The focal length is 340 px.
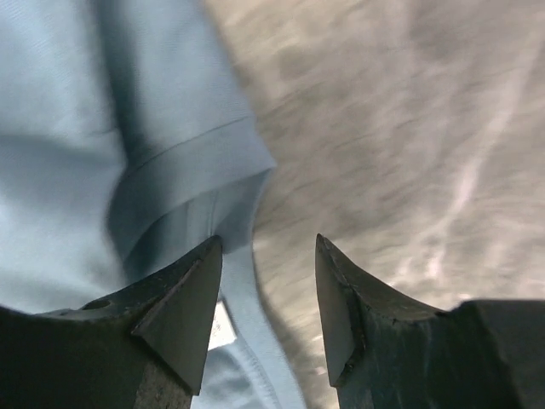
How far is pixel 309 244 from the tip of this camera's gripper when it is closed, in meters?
0.020

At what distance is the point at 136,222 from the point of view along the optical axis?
13.8 cm

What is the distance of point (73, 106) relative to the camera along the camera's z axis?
0.383ft

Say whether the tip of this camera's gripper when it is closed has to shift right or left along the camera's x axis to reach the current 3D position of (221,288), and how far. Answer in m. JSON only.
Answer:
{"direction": "left", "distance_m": 0.022}

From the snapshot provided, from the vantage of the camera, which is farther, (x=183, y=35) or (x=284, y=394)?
(x=284, y=394)

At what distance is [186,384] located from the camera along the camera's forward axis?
3.70 inches

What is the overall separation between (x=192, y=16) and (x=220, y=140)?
4.3cm

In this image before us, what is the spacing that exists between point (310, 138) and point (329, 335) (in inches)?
2.87

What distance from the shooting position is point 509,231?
15.9 centimetres

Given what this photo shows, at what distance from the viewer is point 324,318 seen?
11.8 cm

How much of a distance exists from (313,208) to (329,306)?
5.4 centimetres

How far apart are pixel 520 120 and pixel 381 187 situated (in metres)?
0.061

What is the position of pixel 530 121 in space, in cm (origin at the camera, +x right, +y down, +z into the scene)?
(10.3, -3.3, 13.5)

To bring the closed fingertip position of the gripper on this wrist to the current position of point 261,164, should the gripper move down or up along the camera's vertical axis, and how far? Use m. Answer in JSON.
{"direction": "up", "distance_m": 0.034}

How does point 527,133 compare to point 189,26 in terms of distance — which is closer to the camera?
point 189,26

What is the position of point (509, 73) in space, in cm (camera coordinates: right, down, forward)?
(8.8, -4.9, 12.6)

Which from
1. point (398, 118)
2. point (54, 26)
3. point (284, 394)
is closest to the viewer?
point (54, 26)

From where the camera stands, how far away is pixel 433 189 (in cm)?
14.7

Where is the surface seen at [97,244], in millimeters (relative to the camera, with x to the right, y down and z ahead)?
(-71, 16, 130)

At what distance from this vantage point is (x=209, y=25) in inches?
4.44

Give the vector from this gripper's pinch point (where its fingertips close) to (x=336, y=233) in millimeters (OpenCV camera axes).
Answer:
(32, -4, 5)

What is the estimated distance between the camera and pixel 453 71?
12.5cm

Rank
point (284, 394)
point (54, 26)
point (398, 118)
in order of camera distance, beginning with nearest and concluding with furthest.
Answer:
point (54, 26), point (398, 118), point (284, 394)

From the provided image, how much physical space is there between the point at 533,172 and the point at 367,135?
79mm

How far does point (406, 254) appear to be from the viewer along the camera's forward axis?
0.530 feet

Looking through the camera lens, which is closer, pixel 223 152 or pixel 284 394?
pixel 223 152

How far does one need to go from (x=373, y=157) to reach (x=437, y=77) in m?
0.038
